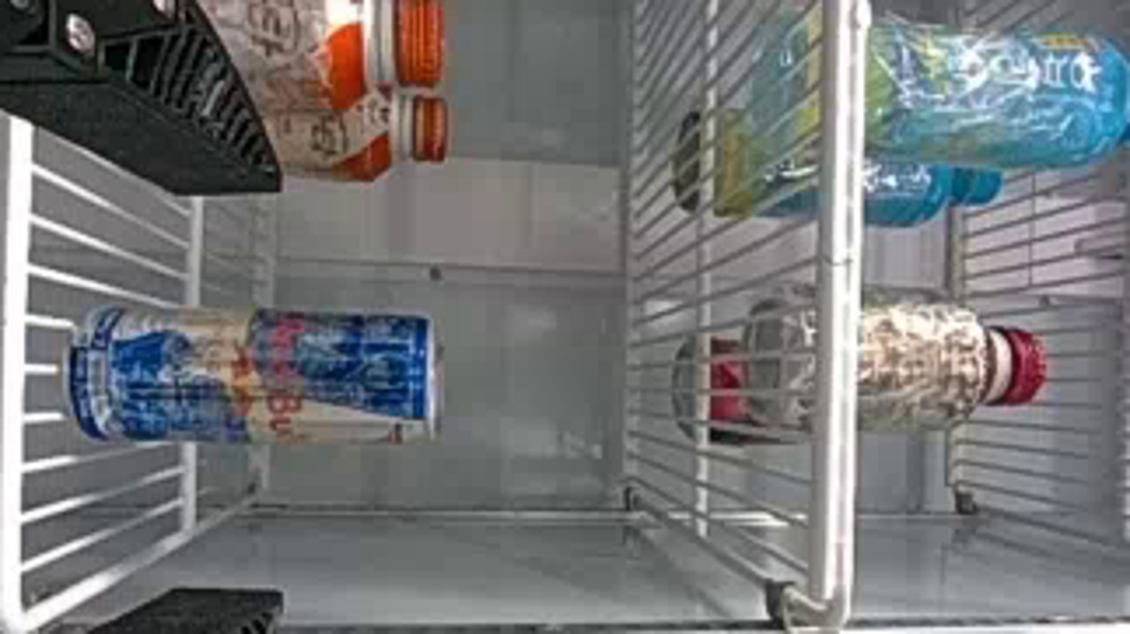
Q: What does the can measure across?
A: ~0.052 m.
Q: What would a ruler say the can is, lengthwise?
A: ~0.135 m.
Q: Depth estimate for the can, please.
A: ~0.284 m.
